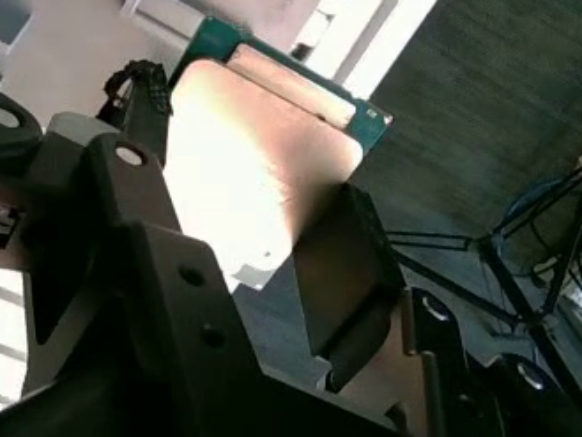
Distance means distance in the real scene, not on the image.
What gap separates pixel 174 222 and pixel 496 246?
4.068 ft

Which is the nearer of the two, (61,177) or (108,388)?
(108,388)

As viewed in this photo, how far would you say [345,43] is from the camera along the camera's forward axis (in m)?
0.33

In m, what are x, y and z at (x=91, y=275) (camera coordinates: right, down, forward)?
(-0.028, 0.008, 0.095)

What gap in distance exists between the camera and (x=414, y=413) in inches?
3.85

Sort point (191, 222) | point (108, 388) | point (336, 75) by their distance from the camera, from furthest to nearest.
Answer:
point (336, 75) > point (191, 222) > point (108, 388)

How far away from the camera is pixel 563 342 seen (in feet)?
4.06

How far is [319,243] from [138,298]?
7.5cm

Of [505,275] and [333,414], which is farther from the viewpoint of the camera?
[505,275]

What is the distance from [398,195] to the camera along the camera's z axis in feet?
4.48

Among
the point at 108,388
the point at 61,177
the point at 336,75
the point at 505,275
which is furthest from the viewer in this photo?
the point at 505,275

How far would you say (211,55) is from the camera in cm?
13.9

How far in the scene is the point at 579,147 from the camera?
135.2 centimetres

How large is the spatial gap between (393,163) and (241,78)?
1.20 metres

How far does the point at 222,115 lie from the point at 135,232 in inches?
2.31

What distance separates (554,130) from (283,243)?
1264mm

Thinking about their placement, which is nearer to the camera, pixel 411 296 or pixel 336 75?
pixel 411 296

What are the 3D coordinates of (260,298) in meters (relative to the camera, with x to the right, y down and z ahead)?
(-0.065, 0.164, 1.455)

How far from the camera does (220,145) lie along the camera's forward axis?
147 millimetres

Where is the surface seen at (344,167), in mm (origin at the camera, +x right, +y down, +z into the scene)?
(11, -11, 154)

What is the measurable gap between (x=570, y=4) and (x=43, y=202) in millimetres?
1245

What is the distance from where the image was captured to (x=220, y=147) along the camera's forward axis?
148 millimetres

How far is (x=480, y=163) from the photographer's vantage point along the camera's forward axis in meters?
1.35
